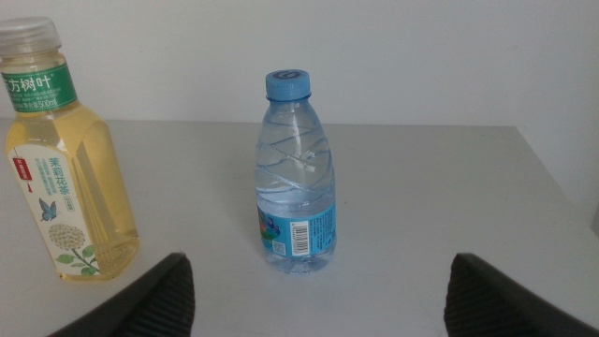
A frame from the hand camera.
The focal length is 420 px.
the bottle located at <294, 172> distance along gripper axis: 19.4 cm
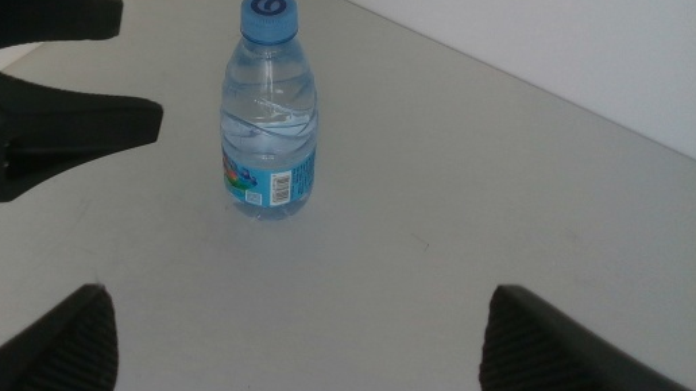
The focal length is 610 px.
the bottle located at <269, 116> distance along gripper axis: 25.1 cm
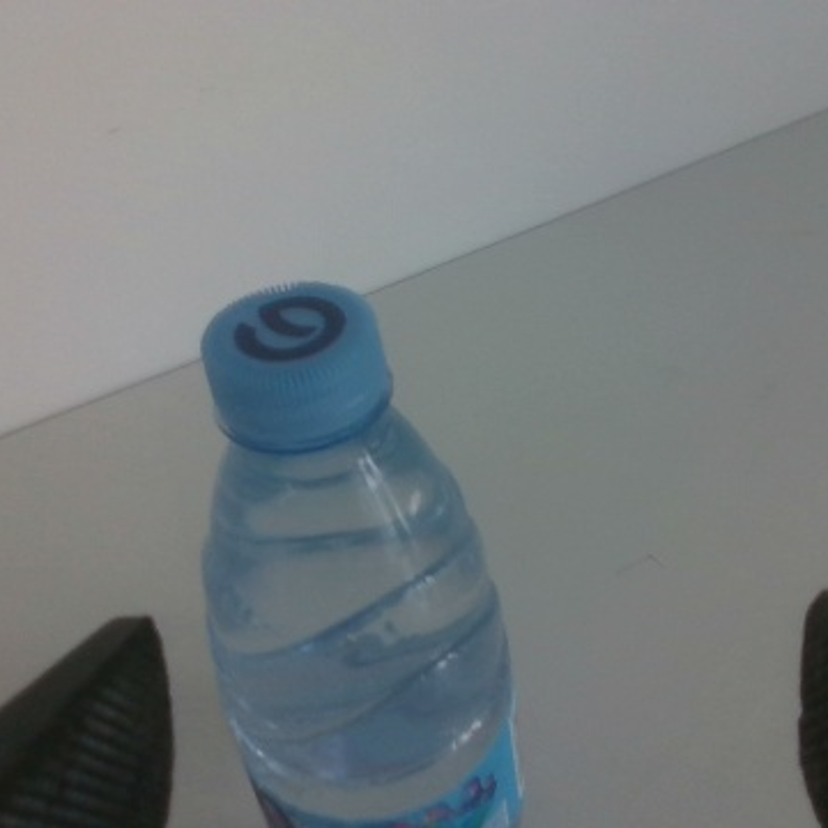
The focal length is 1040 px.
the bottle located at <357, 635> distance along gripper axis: 8.6 cm
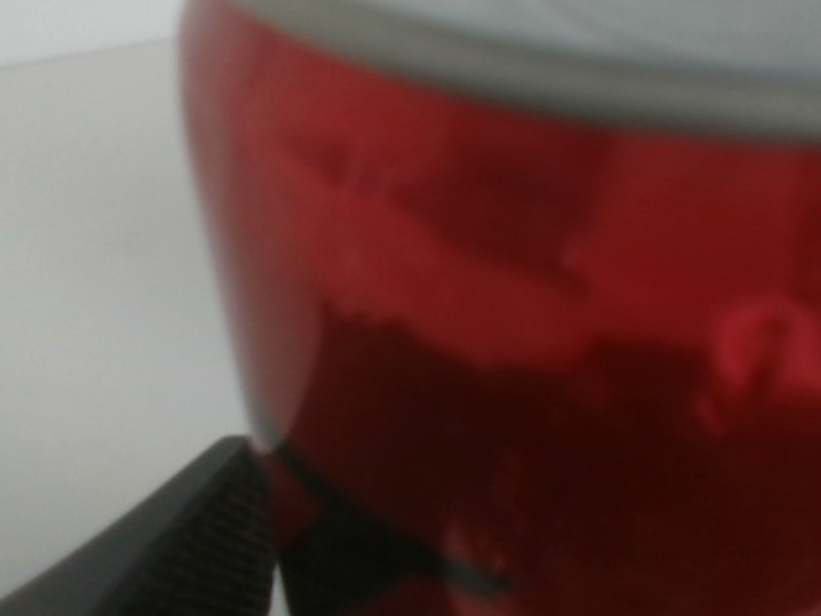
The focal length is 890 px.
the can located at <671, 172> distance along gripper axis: 24.0 cm
